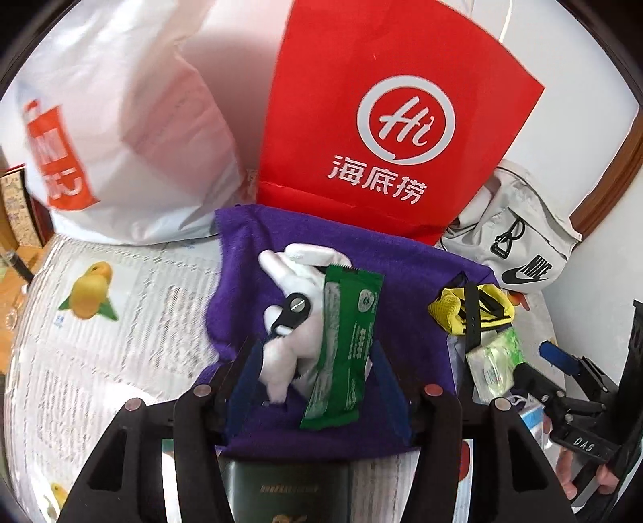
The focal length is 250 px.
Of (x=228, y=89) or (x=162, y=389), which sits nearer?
(x=162, y=389)

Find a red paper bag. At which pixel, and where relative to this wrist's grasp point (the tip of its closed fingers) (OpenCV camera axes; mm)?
[382,121], offset (53, -162, 34)

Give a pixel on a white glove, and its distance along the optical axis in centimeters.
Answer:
(297,262), 19.4 centimeters

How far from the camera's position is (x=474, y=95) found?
128 millimetres

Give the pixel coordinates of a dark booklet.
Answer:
[281,491]

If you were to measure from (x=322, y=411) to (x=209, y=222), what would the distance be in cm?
18.8

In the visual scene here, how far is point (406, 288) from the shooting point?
26.8 centimetres

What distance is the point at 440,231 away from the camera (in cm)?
26.9

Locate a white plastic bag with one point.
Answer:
[121, 121]

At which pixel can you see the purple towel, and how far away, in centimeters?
[249,241], 20.8 centimeters

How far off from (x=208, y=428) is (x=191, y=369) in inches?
5.12

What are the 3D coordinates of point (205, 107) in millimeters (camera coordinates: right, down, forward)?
(-87, -133, 142)

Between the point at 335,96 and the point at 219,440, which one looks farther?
the point at 335,96

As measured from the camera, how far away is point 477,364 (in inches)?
7.23

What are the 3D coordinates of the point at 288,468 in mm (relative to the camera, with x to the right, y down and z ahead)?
(-16, 101, 103)

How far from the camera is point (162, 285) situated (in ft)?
0.642

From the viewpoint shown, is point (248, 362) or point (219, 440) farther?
point (248, 362)

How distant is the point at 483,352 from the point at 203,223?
0.284 m

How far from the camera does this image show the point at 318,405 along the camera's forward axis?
0.157m

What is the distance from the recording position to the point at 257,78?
211 mm

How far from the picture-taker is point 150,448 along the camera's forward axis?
52 millimetres

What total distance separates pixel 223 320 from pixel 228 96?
0.263m

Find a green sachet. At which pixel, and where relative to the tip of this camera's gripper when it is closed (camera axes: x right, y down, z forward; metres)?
[342,350], offset (0.017, 0.015, 0.036)
